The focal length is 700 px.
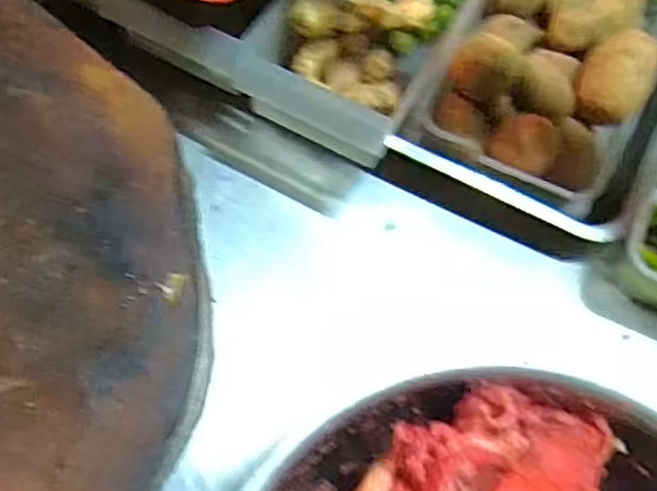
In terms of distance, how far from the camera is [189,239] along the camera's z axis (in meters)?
0.499

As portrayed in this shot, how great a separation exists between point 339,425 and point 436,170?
9.91 inches

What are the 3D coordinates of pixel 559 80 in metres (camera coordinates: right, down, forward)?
(0.184, -0.132, 0.573)

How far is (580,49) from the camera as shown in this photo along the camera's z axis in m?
0.601

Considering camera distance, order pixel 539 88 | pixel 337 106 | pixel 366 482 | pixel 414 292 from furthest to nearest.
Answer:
pixel 414 292, pixel 539 88, pixel 337 106, pixel 366 482

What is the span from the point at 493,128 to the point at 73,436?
0.402m

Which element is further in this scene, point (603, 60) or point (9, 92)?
point (603, 60)

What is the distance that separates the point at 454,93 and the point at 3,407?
419 mm

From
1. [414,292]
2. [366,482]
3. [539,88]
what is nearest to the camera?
[366,482]

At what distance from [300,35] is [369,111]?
87 millimetres

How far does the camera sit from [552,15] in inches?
23.87

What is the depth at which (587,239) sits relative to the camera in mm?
587

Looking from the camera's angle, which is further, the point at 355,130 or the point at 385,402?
the point at 355,130

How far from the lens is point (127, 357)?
0.472 meters

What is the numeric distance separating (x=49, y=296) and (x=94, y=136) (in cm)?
12.6

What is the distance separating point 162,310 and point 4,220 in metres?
0.137

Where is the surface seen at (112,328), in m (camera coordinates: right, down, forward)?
(-0.150, 0.058, 0.477)

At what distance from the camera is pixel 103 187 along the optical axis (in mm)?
508

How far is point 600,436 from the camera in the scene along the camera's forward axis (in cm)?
46.7

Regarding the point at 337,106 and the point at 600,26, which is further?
the point at 600,26

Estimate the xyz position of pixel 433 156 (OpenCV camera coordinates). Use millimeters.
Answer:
(89, -76, 608)

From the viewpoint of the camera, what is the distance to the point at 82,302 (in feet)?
1.577

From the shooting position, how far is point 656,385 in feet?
1.899
